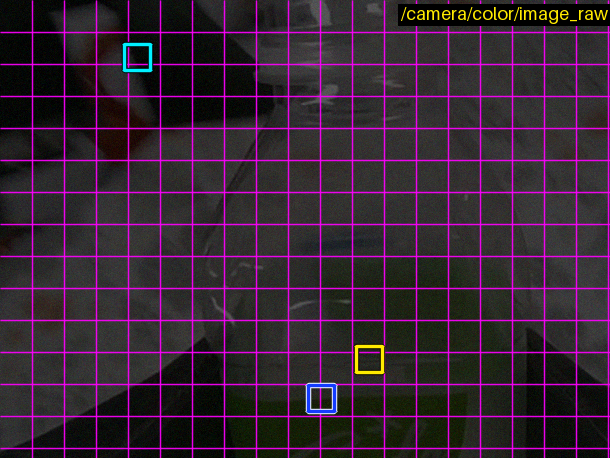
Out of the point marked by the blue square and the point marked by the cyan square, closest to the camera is the point marked by the blue square.
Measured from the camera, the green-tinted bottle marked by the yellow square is 10.1 cm away.
